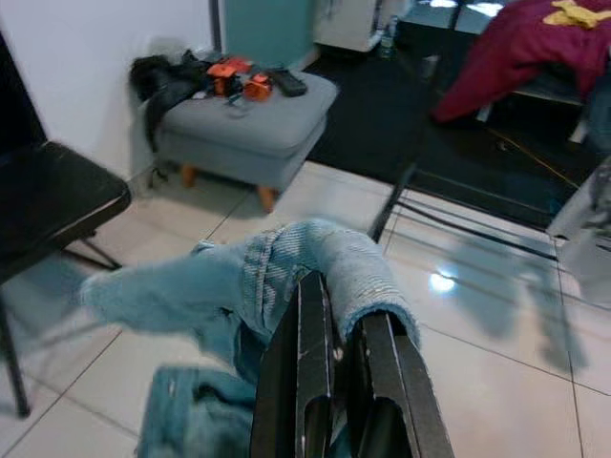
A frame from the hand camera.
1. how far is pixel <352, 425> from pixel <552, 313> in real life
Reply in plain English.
Roughly 49.9 inches.
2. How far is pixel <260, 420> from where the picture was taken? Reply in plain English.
Depth: 2.6 inches.
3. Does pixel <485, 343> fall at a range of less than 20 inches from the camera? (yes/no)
no
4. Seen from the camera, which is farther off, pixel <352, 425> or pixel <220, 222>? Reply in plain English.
Pixel <220, 222> sits farther back.
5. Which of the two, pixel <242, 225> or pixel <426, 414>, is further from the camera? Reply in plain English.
Pixel <242, 225> is further.
